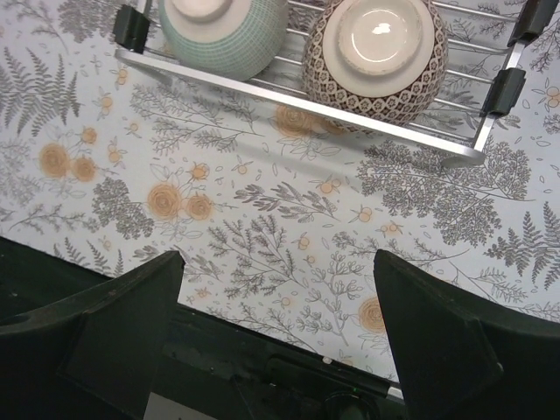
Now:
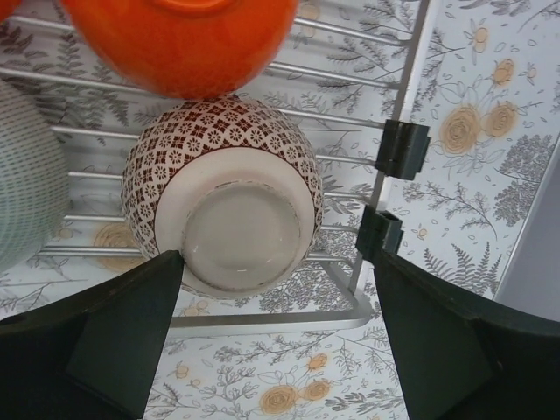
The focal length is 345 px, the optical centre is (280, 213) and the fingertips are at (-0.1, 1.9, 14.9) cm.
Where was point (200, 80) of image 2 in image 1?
out of view
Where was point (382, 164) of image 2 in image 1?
[514, 36]
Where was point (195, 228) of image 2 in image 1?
[351, 21]
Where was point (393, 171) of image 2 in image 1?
[523, 29]
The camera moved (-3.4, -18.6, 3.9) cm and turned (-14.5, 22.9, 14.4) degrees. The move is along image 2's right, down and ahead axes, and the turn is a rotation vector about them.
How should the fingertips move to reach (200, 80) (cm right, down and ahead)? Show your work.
Same point in image 1: out of view, so can't triangulate
Depth ≈ 14.3 cm
Right of the camera = (x - centre x) × depth / focal length = (200 - 280) × 14.3 / 345 = -3.3 cm
Down from the camera = (y - centre y) × depth / focal length = (80 - 213) × 14.3 / 345 = -5.5 cm
From the fingertips = (right, down, depth) - fingertips = (-3.3, -5.5, 14.3) - (-0.1, 1.9, 14.9) = (-3.2, -7.4, -0.6) cm
Between the fingers? no
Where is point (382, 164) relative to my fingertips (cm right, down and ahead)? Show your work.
Same point in image 1: (514, 36)
Lens distortion: small
Without the rotation = (514, 36) rotated by (14.5, -22.9, -14.4) degrees = (313, -93)
Shift in y = -93 - 164 = -257 px
Pixels from centre = -93 - 213 = -306 px
Depth = (focal length × move down - pixels from centre × move ahead) / shift = (345 × (-18.6) - (-306) × 3.9) / (-257) = (-6417 - (-1193.4)) / (-257) = -5223.6 / (-257) = 20.3 cm
Right of the camera = (x - centre x) × depth / focal length = (382 - 280) × 20.3 / 345 = 6.0 cm
Down from the camera = (y - centre y) × depth / focal length = (164 - 213) × 20.3 / 345 = -2.9 cm
From the fingertips = (right, down, depth) - fingertips = (6.0, -2.9, 20.3) - (-0.1, 1.9, 14.9) = (6.1, -4.8, 5.4) cm
Between the fingers? no
